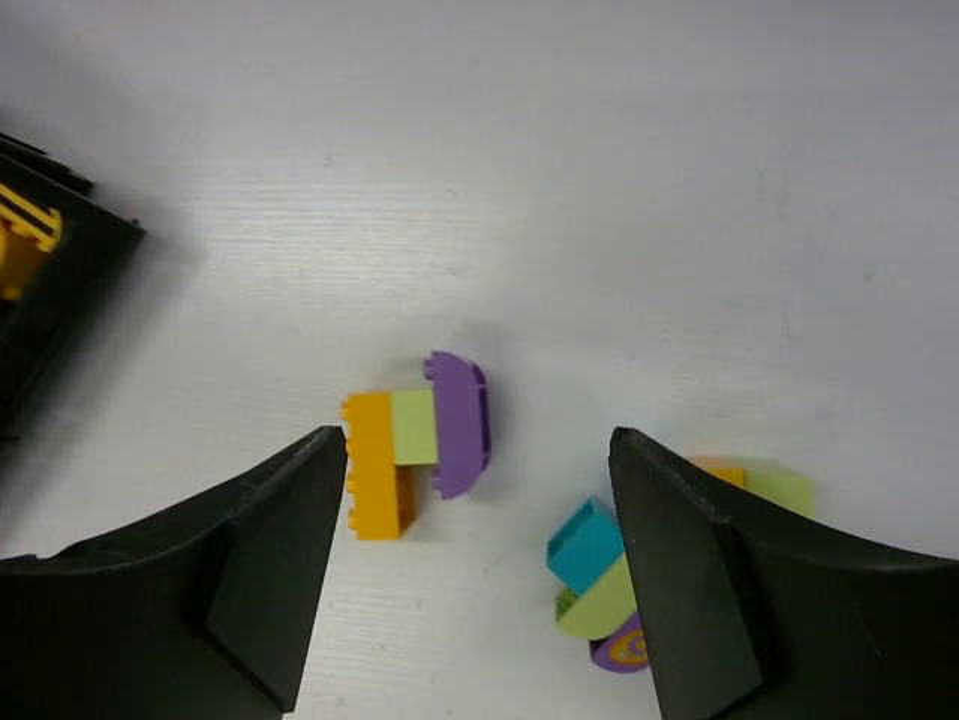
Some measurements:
Gripper needs to line up with the orange-yellow lego at x=381, y=486. Right or left?

left

so is the purple oval brick at x=457, y=378 more than 20 cm from the fingertips in a straight line or what? Write 1 for yes and 0 for no.

0

Is a 9 cm forward movement of the gripper going to overshoot the orange-yellow lego at x=381, y=486 with the fingertips? Write 1 for yes and 0 for no.

1

